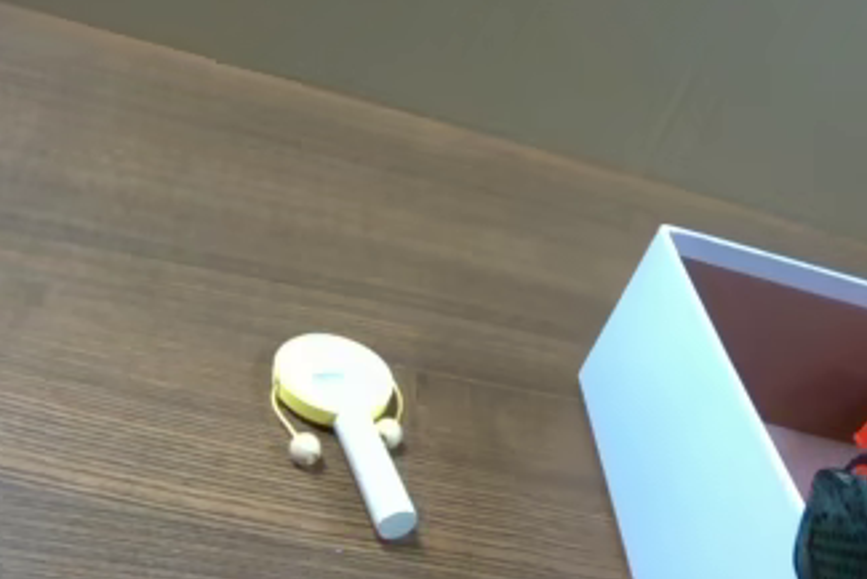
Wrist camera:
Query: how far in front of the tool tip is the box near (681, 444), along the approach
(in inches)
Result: 6.6
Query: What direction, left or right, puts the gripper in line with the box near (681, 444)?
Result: right
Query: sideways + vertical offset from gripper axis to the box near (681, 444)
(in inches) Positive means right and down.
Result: [4.1, 5.4]
